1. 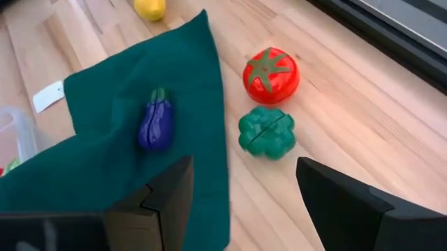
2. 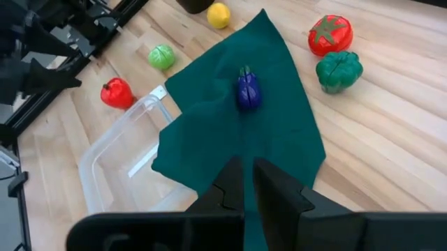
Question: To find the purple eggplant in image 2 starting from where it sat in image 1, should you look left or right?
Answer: right

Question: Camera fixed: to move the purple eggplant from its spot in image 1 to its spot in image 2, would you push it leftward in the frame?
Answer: no

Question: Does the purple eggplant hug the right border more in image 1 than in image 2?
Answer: no

